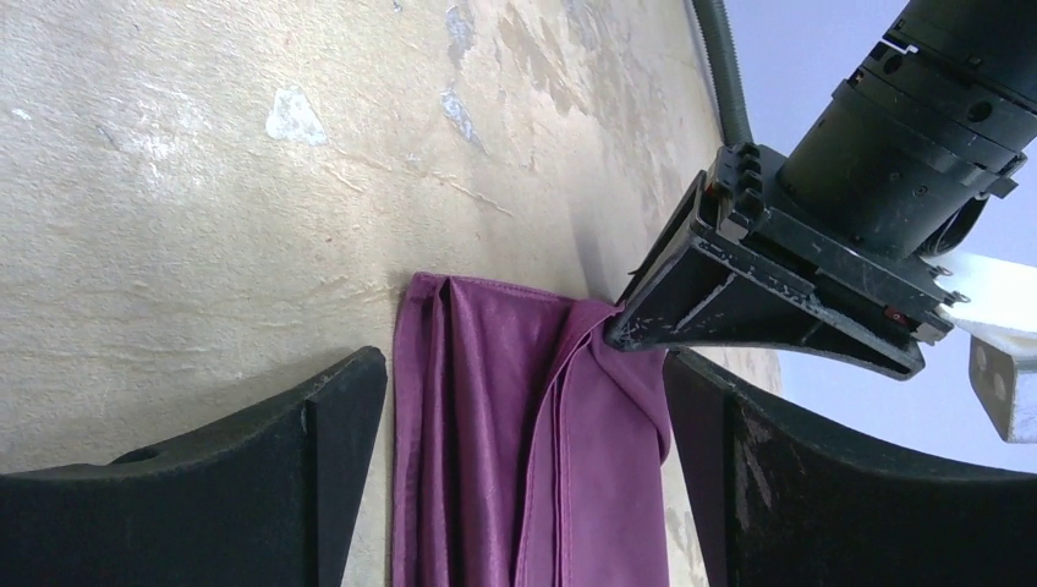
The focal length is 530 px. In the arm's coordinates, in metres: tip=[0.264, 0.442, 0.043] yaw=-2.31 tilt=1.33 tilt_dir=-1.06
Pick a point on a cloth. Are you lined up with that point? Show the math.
Cloth: at (535, 416)
Spot straight below the gripper: (439, 368)
Error right in the image: about 0.050 m
Error up in the image: about -0.013 m
Image right, in the arm's axes = (cos(yaw), sin(yaw)) = (cos(-2.31), sin(-2.31)) = (-0.674, -0.739)
Image up, in the arm's axes = (-sin(yaw), cos(yaw)) = (0.739, -0.674)
Move = error right * image right + error up * image up = 0.050 * (-0.674, -0.739) + (-0.013) * (0.739, -0.674) = (-0.043, -0.028) m
Goal = tip + move = (0.264, 0.442) + (-0.043, -0.028) = (0.221, 0.414) m
Length of the move = sqrt((-0.043)^2 + (-0.028)^2) = 0.051 m
Lined up (within 0.02 m)? 0.051 >= 0.02, so no
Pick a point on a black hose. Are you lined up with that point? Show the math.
Black hose: at (733, 125)
Spot straight below the gripper: (439, 368)
Error right in the image: about 0.342 m
Error up in the image: about 0.269 m
Image right, in the arm's axes = (cos(yaw), sin(yaw)) = (cos(-2.31), sin(-2.31)) = (-0.674, -0.739)
Image up, in the arm's axes = (-sin(yaw), cos(yaw)) = (0.739, -0.674)
Move = error right * image right + error up * image up = 0.342 * (-0.674, -0.739) + 0.269 * (0.739, -0.674) = (-0.032, -0.434) m
Goal = tip + move = (0.264, 0.442) + (-0.032, -0.434) = (0.232, 0.008) m
Length of the move = sqrt((-0.032)^2 + (-0.434)^2) = 0.435 m
Lined up (within 0.02 m)? 0.435 >= 0.02, so no
